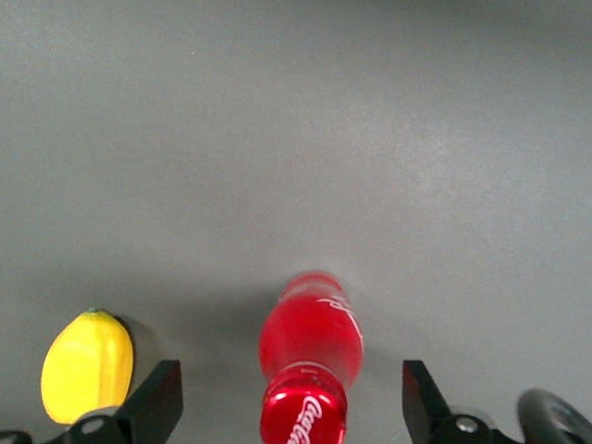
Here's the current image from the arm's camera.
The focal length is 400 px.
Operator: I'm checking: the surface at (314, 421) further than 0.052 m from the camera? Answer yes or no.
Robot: Yes.
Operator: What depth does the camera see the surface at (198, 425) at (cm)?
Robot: Around 29.9 cm.
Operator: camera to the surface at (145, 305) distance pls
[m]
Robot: Around 0.301 m.
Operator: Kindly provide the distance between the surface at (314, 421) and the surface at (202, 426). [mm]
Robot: Around 225 mm.
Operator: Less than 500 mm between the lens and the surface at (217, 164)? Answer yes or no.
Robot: Yes.
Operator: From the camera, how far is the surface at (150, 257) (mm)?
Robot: Around 301 mm.
